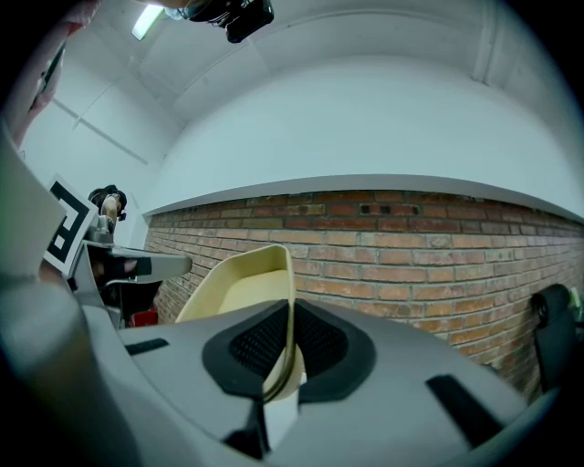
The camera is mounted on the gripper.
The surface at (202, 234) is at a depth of 75.4 cm.
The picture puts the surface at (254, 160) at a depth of 54.3 cm.
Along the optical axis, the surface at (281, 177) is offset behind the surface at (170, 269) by 33.8 cm.
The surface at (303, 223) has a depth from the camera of 53.7 cm.
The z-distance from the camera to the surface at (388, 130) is 36.6 cm.
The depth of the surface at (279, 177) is 46.4 cm.
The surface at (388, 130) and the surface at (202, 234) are 104.4 cm apart.
